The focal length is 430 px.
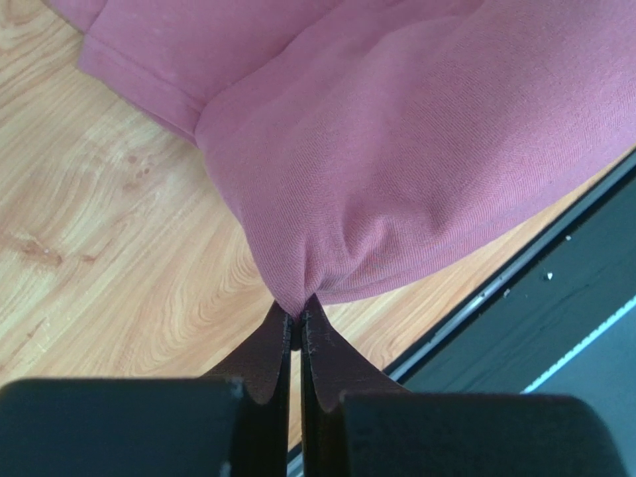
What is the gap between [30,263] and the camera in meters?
0.28

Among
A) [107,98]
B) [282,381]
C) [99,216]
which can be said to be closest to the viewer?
[282,381]

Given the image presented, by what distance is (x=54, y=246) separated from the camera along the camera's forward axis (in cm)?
28.2

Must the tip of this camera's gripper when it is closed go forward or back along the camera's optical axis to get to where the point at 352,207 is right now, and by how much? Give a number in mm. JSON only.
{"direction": "back", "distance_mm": 23}

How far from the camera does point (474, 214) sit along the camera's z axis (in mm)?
130

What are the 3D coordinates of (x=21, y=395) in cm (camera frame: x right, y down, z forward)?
(-2.2, 1.2, 3.1)

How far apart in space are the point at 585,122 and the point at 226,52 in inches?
8.03

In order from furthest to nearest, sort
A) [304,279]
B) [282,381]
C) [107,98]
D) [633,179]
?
[633,179] → [107,98] → [304,279] → [282,381]

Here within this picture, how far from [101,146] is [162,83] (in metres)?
0.06

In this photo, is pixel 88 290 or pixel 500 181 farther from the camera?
pixel 88 290

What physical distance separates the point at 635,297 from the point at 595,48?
408mm

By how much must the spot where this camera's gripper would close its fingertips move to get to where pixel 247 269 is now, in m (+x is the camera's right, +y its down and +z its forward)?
(-0.047, 0.003, 0.177)

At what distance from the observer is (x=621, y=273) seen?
42.0 cm

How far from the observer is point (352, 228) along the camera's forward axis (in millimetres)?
126

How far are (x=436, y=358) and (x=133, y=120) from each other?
1.077 ft

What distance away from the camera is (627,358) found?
1.557 ft

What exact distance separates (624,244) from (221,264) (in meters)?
0.37

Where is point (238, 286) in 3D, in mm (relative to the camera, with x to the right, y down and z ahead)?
(-62, 37, 329)

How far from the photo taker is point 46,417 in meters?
0.03

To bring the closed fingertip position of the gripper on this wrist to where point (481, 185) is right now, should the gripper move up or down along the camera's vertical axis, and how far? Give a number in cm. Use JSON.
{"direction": "up", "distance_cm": 3.6}

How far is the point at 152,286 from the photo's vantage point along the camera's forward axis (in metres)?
0.31

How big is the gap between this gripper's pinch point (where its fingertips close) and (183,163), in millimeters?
172

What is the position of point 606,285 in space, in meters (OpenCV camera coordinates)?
(0.276, 0.045, 0.421)

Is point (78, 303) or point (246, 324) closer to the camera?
point (78, 303)

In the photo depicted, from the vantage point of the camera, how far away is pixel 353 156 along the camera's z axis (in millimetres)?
130

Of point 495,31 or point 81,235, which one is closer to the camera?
point 495,31
